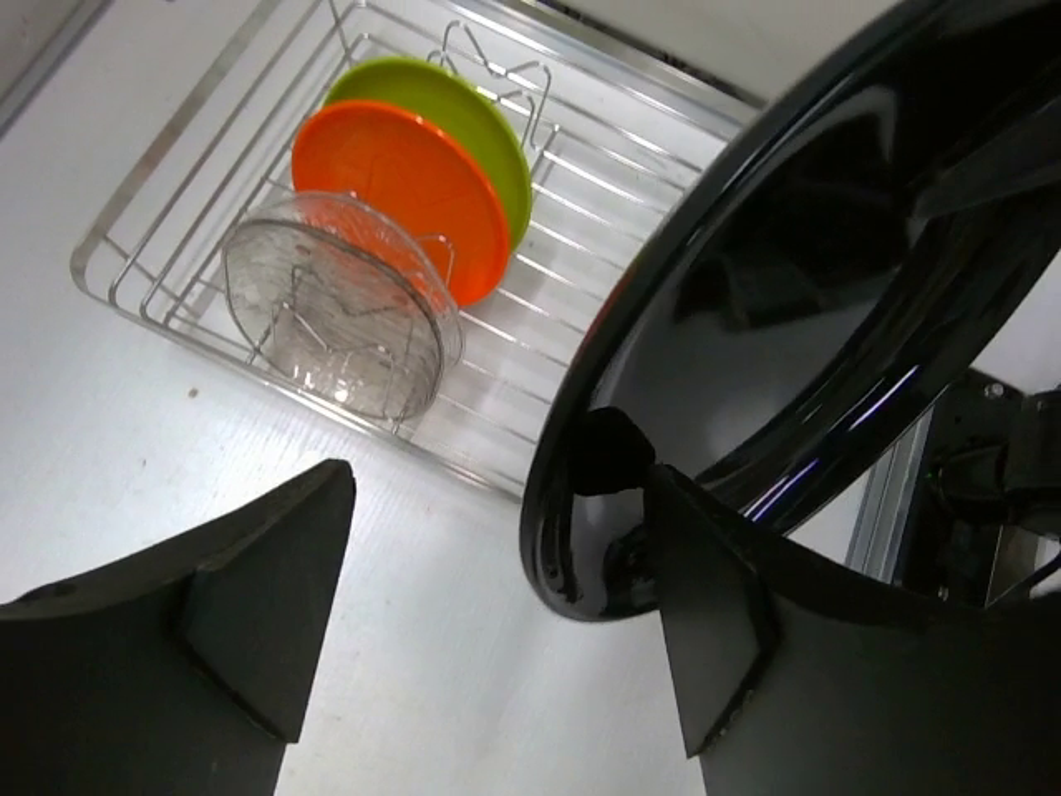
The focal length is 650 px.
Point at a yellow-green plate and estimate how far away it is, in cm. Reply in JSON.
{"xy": [410, 83], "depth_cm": 38.0}
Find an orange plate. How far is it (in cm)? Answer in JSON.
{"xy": [373, 150], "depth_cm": 38.5}
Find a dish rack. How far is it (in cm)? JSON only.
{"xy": [605, 178], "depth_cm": 53.4}
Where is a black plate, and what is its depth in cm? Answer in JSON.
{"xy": [864, 239], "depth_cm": 14.3}
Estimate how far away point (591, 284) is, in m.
0.510
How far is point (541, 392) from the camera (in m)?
0.483
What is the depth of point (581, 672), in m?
0.440
